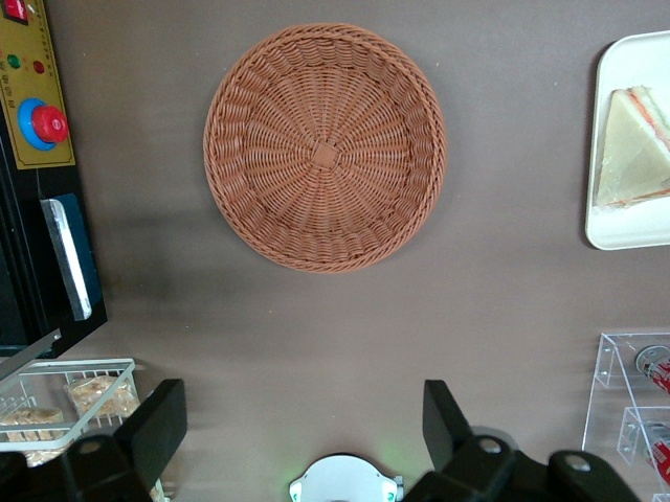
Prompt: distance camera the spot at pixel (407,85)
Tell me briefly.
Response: It's about 0.466 m away.

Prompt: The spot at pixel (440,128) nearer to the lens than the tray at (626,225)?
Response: Yes

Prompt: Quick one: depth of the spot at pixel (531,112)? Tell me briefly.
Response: Its depth is about 0.513 m.

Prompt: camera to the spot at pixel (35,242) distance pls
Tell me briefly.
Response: About 0.461 m from the camera.

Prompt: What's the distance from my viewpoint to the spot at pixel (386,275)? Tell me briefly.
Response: It's 0.591 m away.

